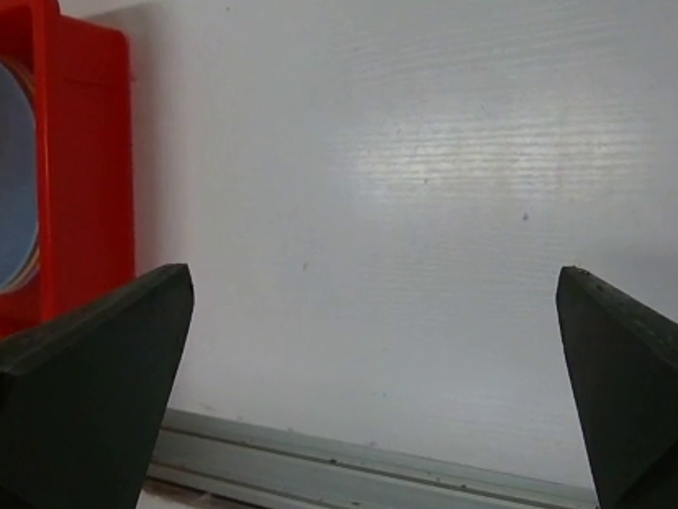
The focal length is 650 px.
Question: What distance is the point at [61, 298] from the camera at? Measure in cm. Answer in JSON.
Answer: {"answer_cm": 44.1}

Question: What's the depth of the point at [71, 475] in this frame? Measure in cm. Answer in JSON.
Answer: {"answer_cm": 10.2}

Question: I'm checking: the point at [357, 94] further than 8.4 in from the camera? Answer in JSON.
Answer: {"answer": true}

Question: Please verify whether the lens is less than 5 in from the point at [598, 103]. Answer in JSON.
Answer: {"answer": false}

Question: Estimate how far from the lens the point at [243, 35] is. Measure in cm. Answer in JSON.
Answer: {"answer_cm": 41.8}

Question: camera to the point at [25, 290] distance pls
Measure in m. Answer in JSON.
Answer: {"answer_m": 0.586}

